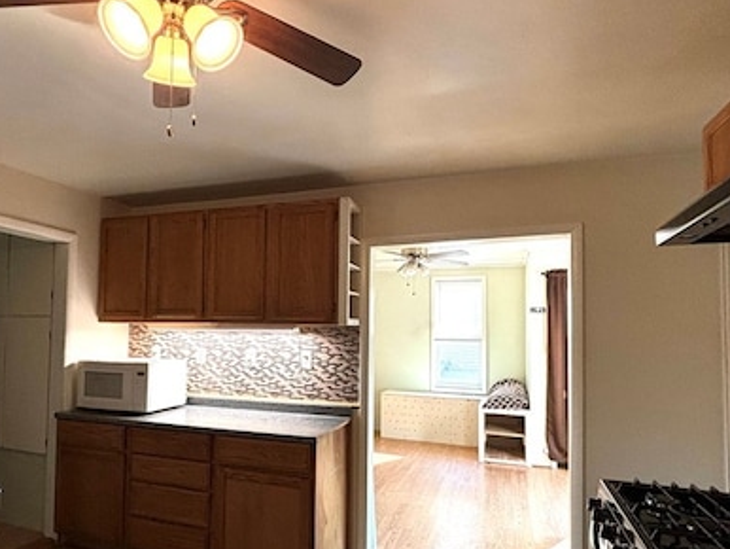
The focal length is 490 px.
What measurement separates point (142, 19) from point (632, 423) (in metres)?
2.85

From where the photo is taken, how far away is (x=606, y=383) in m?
2.77

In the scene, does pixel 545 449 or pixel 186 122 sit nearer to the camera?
pixel 186 122

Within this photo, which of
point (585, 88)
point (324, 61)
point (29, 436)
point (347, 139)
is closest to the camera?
point (324, 61)

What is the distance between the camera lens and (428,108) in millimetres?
2217

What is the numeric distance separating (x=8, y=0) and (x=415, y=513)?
3961 mm

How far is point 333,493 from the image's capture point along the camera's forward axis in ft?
9.08

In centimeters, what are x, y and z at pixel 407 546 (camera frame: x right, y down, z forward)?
(28, 186, 325)

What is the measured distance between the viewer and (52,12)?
145cm

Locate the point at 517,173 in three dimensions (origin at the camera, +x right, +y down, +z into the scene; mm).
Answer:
(870, -577, 3062)

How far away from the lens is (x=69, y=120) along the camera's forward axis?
219cm

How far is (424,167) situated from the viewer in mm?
3013

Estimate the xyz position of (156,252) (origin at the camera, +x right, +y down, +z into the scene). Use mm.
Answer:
(-1468, -143, 3271)

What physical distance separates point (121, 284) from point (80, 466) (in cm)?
125

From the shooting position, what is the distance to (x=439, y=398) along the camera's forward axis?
21.3 feet

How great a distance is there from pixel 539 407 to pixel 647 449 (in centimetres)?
318

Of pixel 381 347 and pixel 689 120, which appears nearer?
pixel 689 120

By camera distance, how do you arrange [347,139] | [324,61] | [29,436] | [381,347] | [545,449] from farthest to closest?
[381,347]
[545,449]
[29,436]
[347,139]
[324,61]

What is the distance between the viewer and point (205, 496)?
2609 millimetres

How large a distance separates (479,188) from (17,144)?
261 cm

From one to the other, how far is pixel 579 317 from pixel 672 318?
1.40 feet

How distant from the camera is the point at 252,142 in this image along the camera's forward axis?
8.37 ft

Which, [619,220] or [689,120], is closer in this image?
[689,120]
